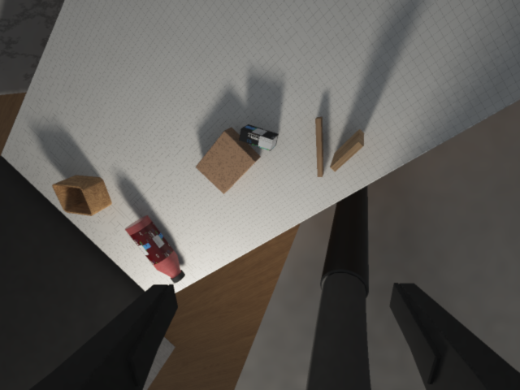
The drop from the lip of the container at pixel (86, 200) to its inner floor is 4.5cm.
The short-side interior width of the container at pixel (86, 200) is 6.1cm.
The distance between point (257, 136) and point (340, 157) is 13.1cm.
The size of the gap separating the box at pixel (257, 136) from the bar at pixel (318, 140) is 6.1cm.
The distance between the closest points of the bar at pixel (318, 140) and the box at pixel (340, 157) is 1.8cm.
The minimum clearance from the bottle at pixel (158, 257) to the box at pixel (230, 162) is 19.3cm.
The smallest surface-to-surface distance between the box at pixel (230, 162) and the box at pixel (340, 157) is 12.2cm.
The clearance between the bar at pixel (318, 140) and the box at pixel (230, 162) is 9.6cm.
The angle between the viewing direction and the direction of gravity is 34°.
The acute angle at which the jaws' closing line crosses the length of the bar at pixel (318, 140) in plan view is 85°.
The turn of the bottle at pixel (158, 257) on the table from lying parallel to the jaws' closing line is 62°.
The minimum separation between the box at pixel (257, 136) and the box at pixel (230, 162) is 0.8cm.
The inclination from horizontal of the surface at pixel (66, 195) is 90°.
